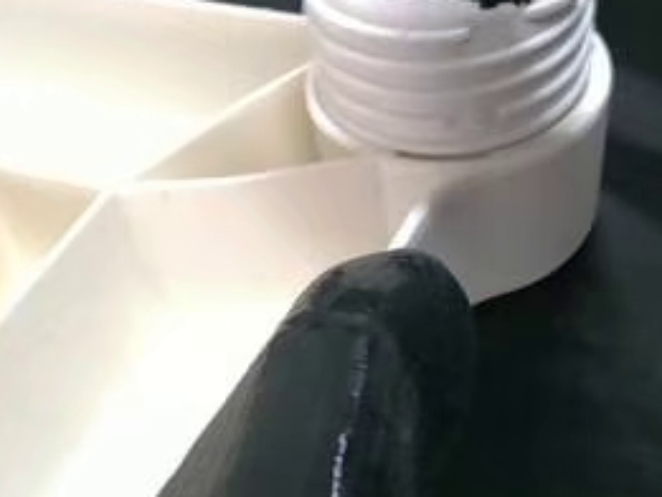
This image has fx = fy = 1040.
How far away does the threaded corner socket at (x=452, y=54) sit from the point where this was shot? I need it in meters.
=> 0.168 meters.
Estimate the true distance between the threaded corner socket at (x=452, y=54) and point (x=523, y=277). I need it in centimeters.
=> 5.4 centimeters or so.
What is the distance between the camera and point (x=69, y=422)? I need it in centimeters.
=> 18.5 centimeters or so.
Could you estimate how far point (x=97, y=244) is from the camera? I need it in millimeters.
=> About 189 millimeters.
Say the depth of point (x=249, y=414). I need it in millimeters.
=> 70 millimeters from the camera.
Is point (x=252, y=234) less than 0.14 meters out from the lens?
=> Nope.
